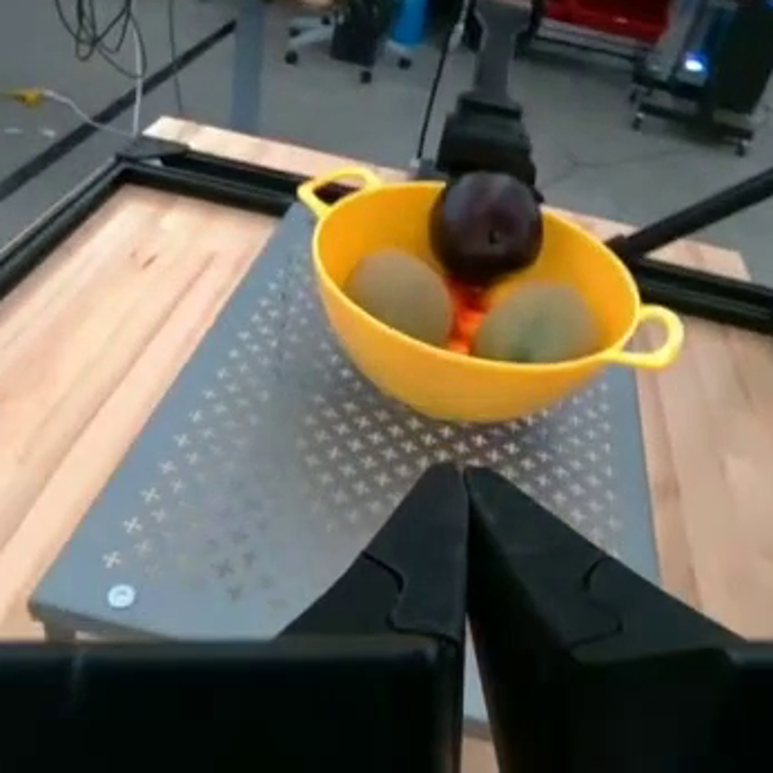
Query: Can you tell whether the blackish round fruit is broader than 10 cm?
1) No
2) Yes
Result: 1
